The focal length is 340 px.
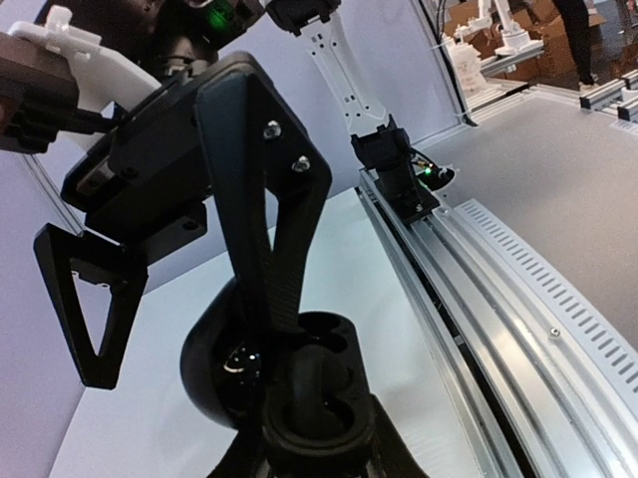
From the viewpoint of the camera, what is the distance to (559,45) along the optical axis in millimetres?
2607

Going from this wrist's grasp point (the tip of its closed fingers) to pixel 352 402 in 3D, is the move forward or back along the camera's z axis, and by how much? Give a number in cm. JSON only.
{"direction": "back", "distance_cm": 2.6}

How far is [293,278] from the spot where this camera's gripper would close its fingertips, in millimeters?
41

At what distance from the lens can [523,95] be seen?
0.731 metres

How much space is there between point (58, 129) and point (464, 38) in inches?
49.59

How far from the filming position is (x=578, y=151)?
1.446ft

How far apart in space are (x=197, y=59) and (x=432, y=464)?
0.338 metres

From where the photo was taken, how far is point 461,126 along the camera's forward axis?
0.740 m

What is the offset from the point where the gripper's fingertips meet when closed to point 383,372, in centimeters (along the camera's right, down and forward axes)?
(6.9, 9.2, 23.6)

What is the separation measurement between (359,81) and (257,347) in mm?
461

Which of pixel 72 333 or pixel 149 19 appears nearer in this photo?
pixel 72 333

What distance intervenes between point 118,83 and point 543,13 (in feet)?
14.681

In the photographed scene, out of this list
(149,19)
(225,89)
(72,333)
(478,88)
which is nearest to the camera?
(225,89)

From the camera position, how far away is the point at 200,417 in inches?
15.21

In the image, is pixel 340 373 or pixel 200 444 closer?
pixel 340 373

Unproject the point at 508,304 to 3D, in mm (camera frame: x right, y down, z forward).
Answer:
(202, 74, 312)

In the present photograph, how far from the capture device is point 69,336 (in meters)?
0.113

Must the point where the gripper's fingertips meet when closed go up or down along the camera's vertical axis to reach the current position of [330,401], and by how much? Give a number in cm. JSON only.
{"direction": "up", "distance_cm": 1.8}

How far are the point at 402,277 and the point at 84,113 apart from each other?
407 millimetres

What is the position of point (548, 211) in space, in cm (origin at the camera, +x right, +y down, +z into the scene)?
(31.3, -3.0, 38.4)

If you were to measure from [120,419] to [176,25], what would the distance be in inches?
22.79

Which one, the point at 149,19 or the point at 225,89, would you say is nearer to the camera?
the point at 225,89

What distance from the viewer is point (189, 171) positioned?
14.2 centimetres

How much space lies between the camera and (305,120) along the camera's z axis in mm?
727

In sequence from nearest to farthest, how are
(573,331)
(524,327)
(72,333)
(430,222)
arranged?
(72,333)
(573,331)
(524,327)
(430,222)

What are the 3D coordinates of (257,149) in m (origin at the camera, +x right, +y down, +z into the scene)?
(-0.017, -0.024, 0.095)

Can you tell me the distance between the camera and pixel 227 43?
210 mm
